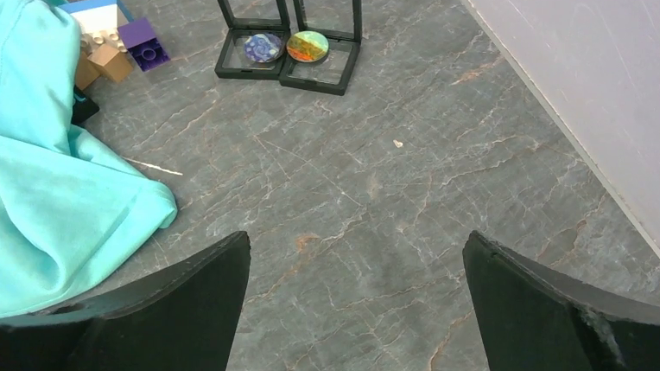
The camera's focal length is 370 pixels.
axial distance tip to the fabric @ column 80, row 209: 100 millimetres
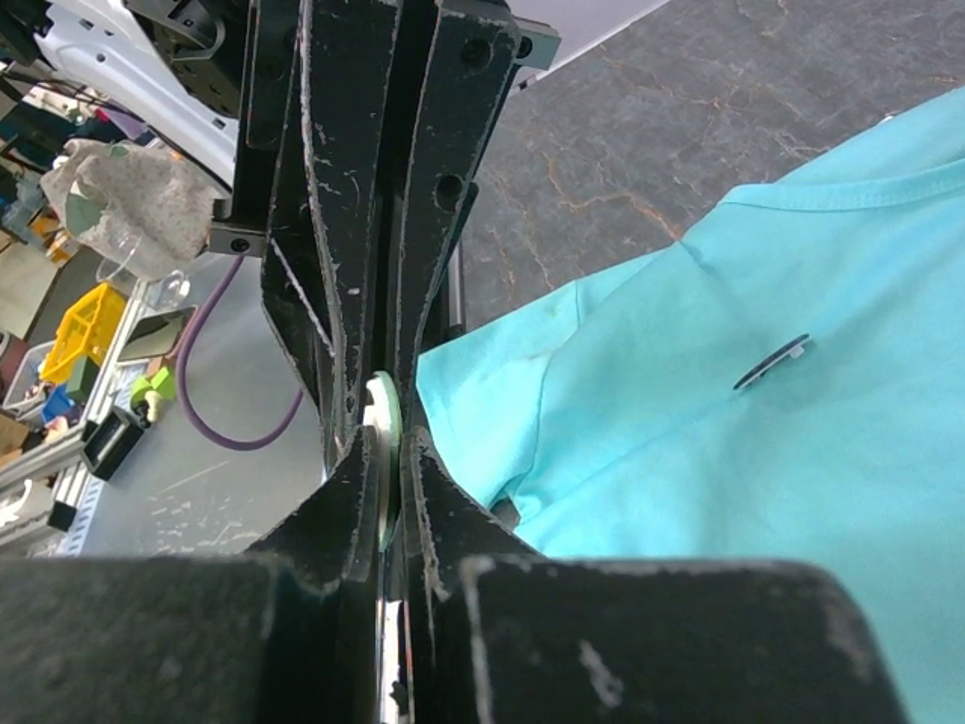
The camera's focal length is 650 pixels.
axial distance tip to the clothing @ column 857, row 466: 68 millimetres
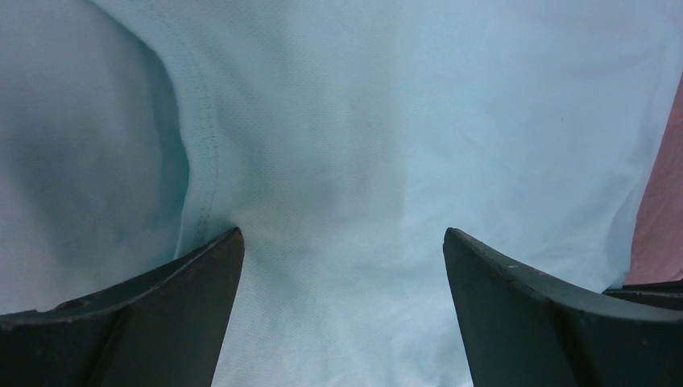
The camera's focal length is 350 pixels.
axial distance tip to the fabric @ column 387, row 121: 61 millimetres
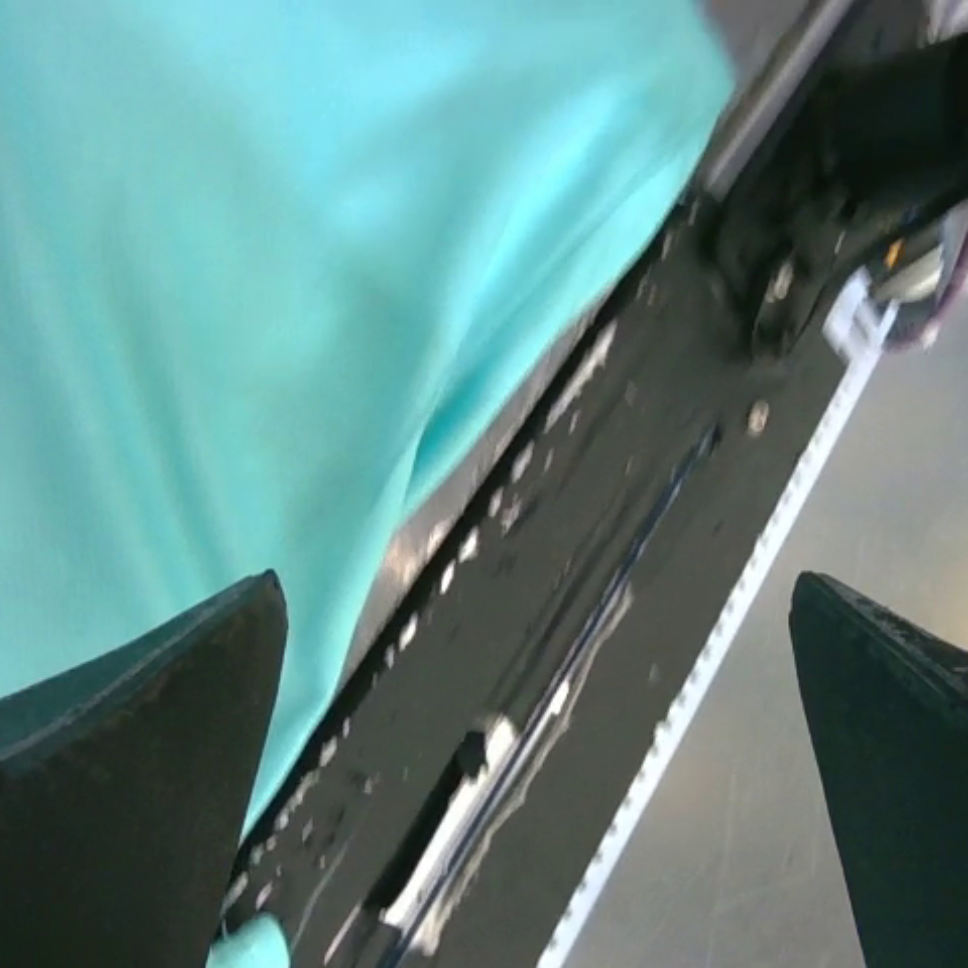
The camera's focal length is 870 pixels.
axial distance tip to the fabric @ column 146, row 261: 101 millimetres
